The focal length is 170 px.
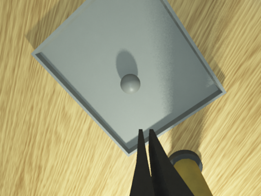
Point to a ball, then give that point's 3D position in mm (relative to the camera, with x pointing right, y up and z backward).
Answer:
[130, 84], at (0, 28, -347)

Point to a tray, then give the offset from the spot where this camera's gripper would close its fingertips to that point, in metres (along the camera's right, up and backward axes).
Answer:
(121, 50), offset (-0.029, 0.127, -0.248)

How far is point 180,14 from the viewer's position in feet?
1.134

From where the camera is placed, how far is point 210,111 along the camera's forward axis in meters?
0.413

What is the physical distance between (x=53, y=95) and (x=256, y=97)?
46.5 centimetres

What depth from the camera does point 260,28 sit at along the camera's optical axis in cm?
35.1

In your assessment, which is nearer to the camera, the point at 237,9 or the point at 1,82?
the point at 237,9

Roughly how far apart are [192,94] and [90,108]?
23.7cm

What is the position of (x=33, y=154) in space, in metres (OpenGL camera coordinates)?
(-0.257, -0.150, -0.462)

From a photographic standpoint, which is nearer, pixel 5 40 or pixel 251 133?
pixel 5 40

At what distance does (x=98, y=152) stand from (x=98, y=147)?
0.016 meters

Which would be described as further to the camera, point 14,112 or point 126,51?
point 14,112

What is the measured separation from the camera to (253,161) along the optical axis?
17.98 inches

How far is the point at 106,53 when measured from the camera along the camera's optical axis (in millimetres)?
369

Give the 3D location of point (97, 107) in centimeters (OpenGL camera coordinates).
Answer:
(-7.9, -2.4, -41.1)

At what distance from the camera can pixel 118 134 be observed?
434mm

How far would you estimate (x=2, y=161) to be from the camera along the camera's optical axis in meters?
0.470

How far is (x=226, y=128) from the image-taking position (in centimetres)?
42.7

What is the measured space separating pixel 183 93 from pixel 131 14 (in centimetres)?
20.1
